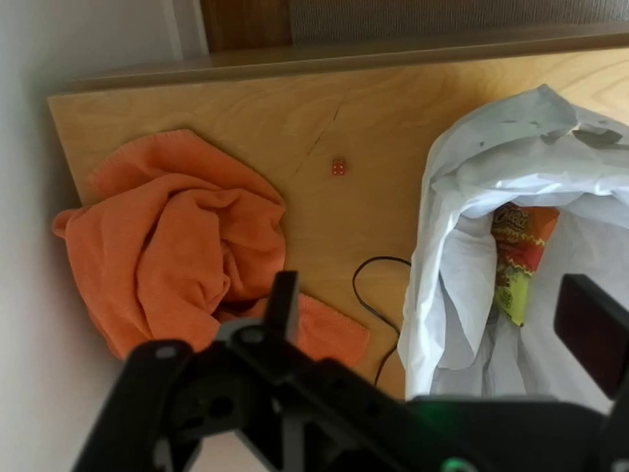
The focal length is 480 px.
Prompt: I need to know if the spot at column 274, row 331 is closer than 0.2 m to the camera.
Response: yes

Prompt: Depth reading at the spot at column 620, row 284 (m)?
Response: 0.405

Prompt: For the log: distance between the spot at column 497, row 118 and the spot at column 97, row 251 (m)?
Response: 0.467

